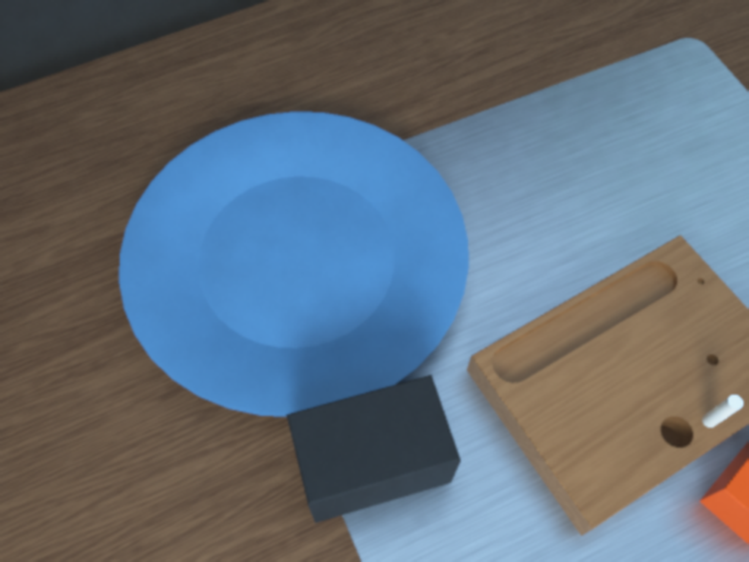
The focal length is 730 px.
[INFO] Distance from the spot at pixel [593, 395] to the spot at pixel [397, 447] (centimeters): 14 centimeters
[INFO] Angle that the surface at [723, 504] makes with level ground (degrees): 90°
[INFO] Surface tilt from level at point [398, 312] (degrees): 17°
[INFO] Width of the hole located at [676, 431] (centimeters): 2 centimeters
